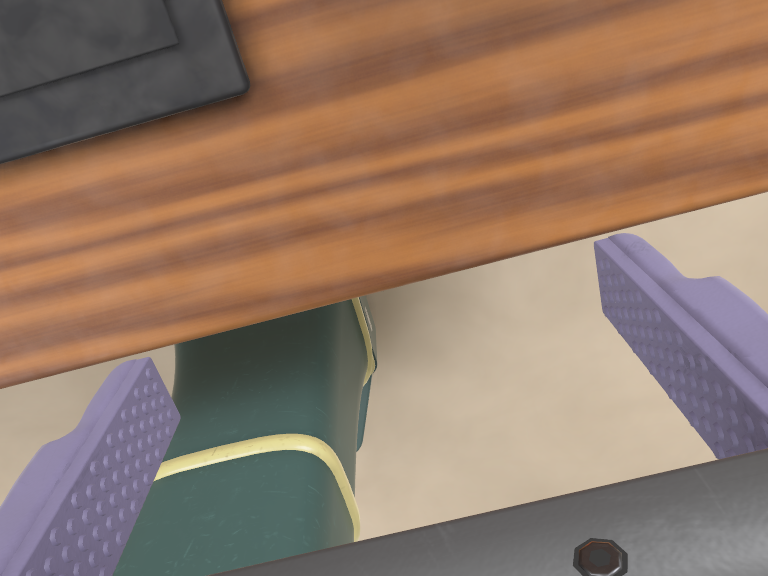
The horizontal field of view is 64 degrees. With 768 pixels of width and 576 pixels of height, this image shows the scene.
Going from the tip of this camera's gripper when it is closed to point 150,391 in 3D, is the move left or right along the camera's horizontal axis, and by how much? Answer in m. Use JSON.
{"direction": "left", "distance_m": 0.054}

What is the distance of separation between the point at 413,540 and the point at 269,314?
56.5 centimetres

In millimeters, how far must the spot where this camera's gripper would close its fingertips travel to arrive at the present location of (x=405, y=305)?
1293

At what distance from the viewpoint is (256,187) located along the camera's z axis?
559 mm

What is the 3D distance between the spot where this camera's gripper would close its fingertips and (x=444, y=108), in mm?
422

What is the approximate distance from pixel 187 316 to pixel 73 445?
1.669ft

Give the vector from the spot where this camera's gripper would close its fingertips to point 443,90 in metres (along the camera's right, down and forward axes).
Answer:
(0.054, -0.182, 0.376)

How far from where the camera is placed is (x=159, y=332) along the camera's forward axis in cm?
61.8

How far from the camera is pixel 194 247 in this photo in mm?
581

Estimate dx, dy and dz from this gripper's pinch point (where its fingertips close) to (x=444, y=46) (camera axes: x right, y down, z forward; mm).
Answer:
(53, -215, 361)

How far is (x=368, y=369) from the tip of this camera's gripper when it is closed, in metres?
1.041

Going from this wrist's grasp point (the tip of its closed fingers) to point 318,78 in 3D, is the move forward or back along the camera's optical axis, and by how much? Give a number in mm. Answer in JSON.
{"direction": "forward", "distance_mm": 368}

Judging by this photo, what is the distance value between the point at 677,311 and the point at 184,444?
0.806 meters

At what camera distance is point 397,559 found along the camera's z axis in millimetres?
61

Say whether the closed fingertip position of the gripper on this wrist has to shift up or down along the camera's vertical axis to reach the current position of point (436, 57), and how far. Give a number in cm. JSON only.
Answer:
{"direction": "up", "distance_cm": 20.7}

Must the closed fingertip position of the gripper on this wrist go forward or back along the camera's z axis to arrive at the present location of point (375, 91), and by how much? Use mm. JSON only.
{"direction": "forward", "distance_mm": 374}

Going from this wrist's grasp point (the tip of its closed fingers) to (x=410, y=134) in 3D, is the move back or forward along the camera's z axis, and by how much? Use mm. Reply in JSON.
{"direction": "forward", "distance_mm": 391}

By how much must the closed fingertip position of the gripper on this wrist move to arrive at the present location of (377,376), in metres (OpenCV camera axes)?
(-0.014, 0.210, 1.373)

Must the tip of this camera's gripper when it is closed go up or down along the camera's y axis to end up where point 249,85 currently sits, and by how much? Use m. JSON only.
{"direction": "up", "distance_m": 0.181}

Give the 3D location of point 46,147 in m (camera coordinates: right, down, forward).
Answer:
(-0.286, -0.119, 0.517)
